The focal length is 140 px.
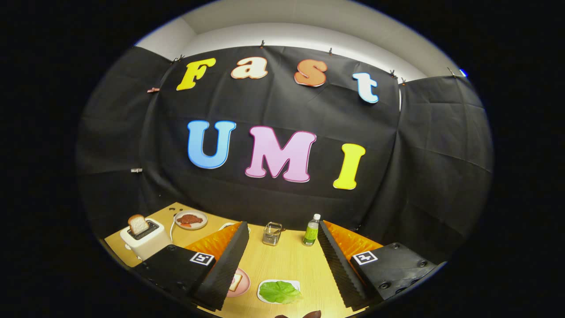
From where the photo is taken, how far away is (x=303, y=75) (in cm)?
68.0

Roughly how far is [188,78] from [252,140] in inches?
31.41

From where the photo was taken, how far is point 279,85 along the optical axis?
2.282 feet

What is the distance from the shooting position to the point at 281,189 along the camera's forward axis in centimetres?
78.7

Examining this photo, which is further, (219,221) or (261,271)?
(219,221)

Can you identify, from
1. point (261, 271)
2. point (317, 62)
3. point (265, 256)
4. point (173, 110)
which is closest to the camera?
point (261, 271)

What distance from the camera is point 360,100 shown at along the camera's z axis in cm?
70.0

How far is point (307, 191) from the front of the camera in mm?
787

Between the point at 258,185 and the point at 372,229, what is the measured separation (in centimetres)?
83.3

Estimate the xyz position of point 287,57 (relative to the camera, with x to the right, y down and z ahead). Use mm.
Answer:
(6, -758, 655)

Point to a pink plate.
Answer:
(241, 283)

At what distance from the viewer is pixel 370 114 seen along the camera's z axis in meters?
0.713

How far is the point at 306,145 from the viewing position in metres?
0.746

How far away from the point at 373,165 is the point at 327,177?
1.009ft

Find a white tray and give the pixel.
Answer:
(261, 291)

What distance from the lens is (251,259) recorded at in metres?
0.473

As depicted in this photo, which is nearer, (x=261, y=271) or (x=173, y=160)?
(x=261, y=271)

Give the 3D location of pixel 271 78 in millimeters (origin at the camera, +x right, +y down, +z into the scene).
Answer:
(-86, -568, 689)

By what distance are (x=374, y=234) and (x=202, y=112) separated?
145.2cm
